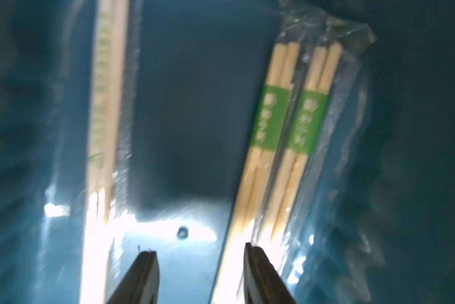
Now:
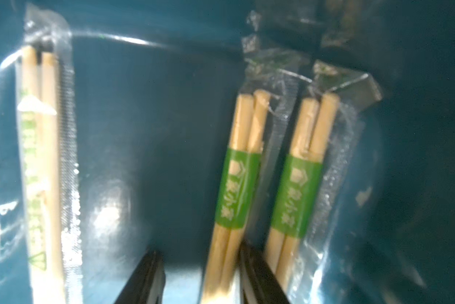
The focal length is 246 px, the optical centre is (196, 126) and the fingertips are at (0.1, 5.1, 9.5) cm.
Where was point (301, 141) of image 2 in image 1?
[314, 78]
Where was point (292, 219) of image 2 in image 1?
[303, 139]
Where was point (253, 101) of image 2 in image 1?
[286, 49]
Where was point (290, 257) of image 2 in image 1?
[299, 170]
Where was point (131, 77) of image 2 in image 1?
[188, 16]
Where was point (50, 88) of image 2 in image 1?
[121, 15]
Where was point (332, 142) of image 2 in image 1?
[336, 79]
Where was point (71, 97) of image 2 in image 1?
[138, 24]
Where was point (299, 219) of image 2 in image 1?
[308, 140]
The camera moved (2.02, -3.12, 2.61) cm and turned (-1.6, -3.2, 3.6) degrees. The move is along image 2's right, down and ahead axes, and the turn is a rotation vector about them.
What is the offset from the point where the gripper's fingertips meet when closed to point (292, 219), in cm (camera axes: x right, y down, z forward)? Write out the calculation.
In image 1: (303, 139)
Lens distortion: small
Without the rotation = (303, 139) rotated by (1.6, 3.2, -3.6) degrees = (320, 125)
Shift in y = 125 - 219 = -94 px
Pixels from centre = 125 - 126 = -1 px
Depth = (focal length * move down - pixels from centre * move ahead) / shift = (246 * (-3.12) - (-1) * 2.61) / (-94) = (-767.52 - (-2.61)) / (-94) = -764.91 / (-94) = 8.1 cm
Right of the camera: about 3.2 cm
Down from the camera: about 2.9 cm
From the fingertips = (right, down, depth) - fingertips = (3.2, 2.9, 8.1) - (0.1, 5.1, 9.5) = (3.1, -2.2, -1.4) cm
If I closed now, would that point be between the fingertips? no
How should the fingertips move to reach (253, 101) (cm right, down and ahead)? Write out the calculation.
In image 1: (286, 49)
Lens distortion: small, but non-square pixels can throw off triangulation
Estimated depth: about 8.3 cm
Right of the camera = (x - centre x) * depth / focal length = (253 - 196) * 8.3 / 246 = 1.9 cm
Down from the camera = (y - centre y) * depth / focal length = (101 - 126) * 8.3 / 246 = -0.8 cm
From the fingertips = (right, down, depth) - fingertips = (1.9, -0.8, 8.3) - (0.1, 5.1, 9.5) = (1.8, -5.9, -1.2) cm
If I closed now, would that point be between the fingertips? no
